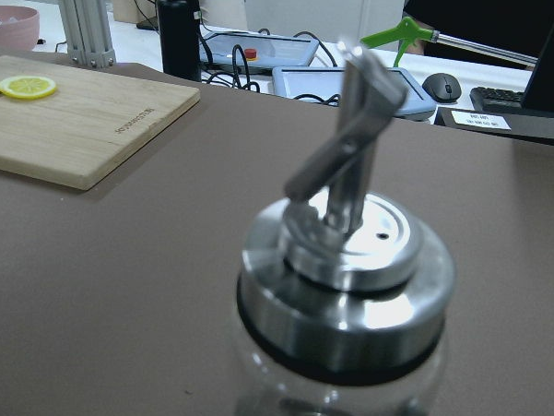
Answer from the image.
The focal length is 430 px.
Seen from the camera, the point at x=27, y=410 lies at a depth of 23.1 cm.
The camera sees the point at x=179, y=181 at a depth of 41.8 cm.
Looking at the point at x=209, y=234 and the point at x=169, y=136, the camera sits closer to the point at x=209, y=234.
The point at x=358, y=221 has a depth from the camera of 9.5 cm.
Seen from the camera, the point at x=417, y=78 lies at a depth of 100.0 cm.
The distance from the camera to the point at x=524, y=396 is 25.2 cm.
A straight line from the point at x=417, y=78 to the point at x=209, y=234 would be 81.9 cm long.
